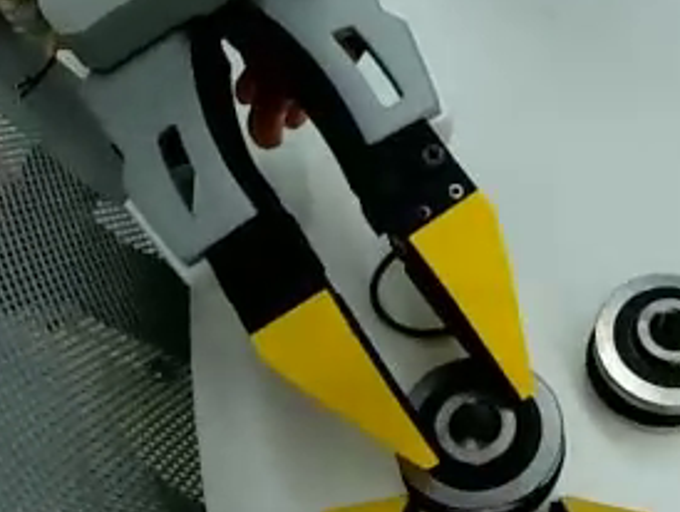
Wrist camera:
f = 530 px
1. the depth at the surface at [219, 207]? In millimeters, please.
The distance between the lens and the surface at [219, 207] is 121mm.
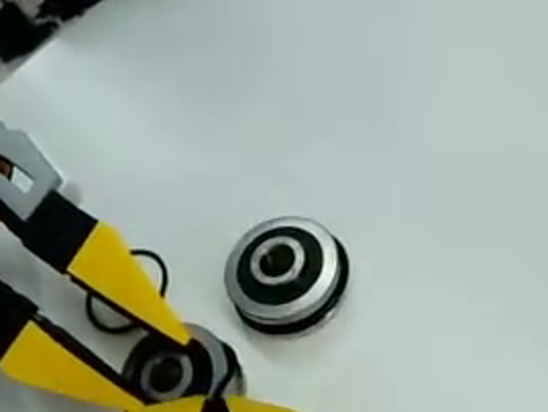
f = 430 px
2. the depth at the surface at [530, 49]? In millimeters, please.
The distance between the lens and the surface at [530, 49] is 204mm.
